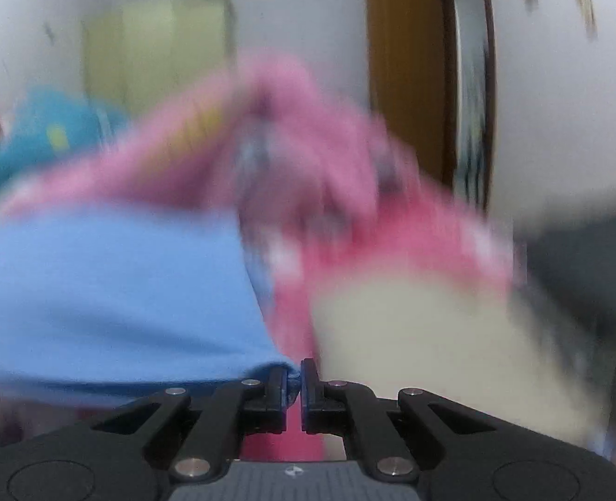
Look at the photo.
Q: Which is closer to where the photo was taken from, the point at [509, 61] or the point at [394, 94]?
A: It's the point at [509, 61].
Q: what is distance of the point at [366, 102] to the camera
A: Maybe 2.36 metres.
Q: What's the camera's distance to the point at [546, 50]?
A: Depth: 1.14 metres.
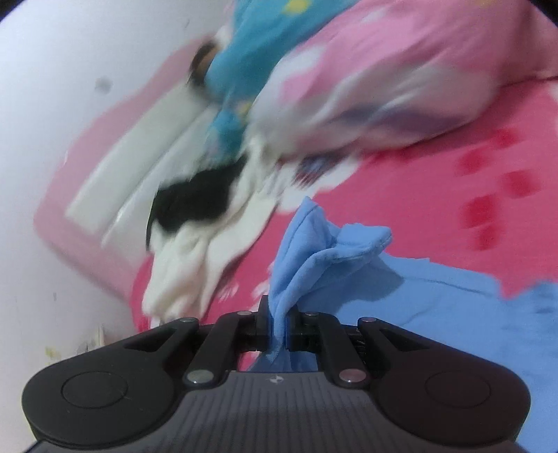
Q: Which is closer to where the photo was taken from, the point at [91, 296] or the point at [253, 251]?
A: It's the point at [253, 251].
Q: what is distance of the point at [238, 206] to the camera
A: Maybe 0.50 metres.
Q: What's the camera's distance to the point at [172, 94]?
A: Depth: 0.95 metres.
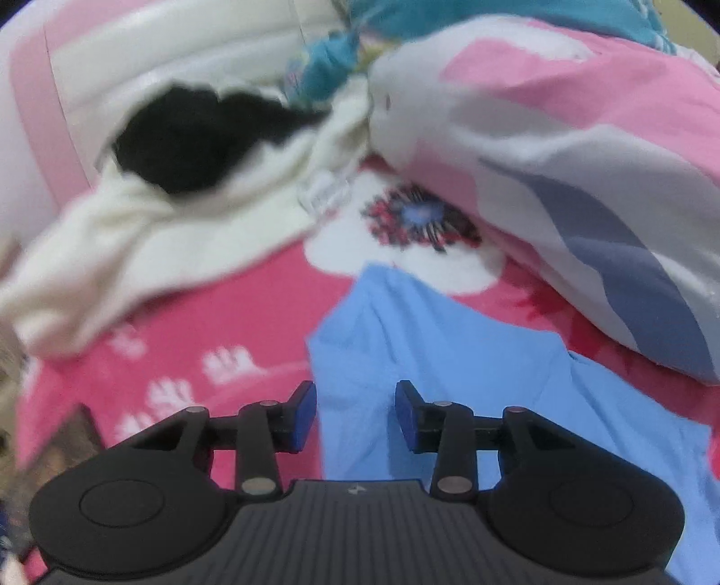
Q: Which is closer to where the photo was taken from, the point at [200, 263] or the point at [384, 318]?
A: It's the point at [384, 318].
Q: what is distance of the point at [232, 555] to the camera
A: Maybe 0.04 metres.
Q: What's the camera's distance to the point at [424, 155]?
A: Depth: 0.28 metres.
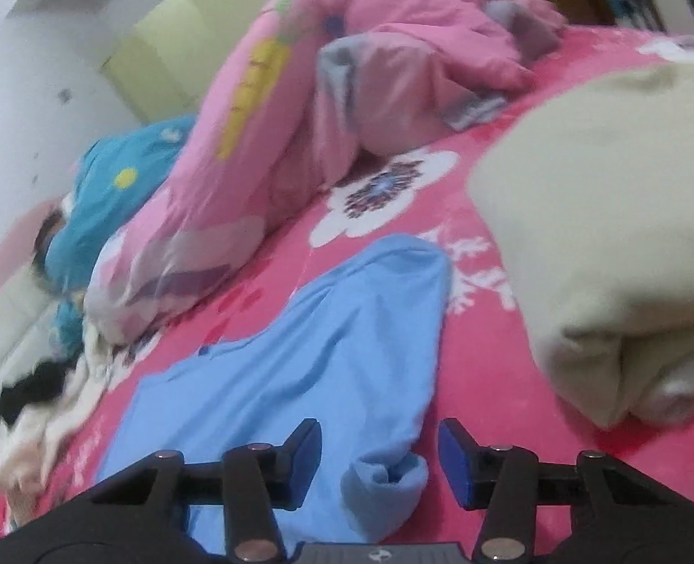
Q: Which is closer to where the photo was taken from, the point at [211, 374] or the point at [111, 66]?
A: It's the point at [211, 374].
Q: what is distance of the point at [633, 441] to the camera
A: Maybe 0.13 metres.
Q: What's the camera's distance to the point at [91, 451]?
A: Depth: 0.51 metres.
